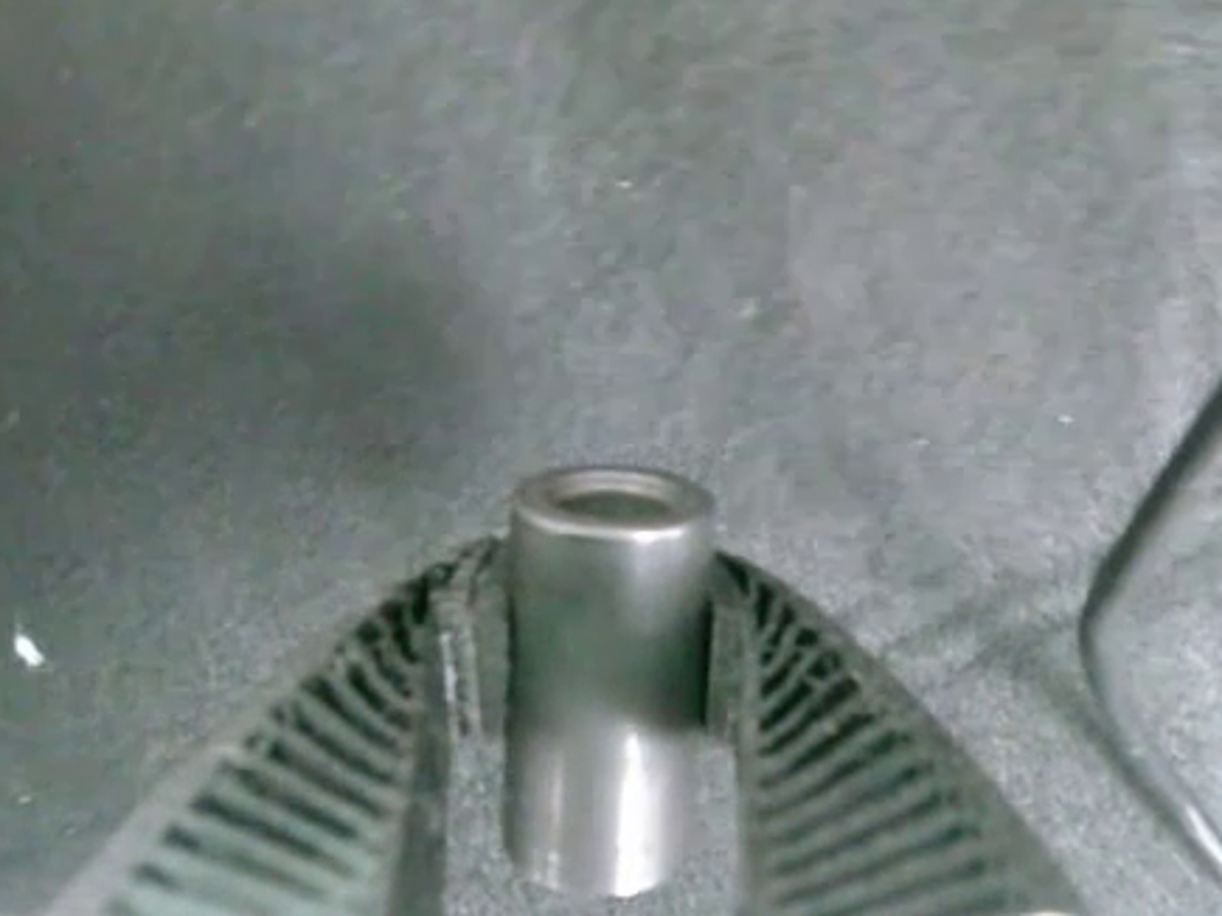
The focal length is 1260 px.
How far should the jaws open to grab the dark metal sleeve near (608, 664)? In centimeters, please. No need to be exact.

Around 2 centimeters across.

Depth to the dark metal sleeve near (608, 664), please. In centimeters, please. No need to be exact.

I'd say 12 centimeters.

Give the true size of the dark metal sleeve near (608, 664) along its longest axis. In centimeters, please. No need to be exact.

Approximately 4 centimeters.

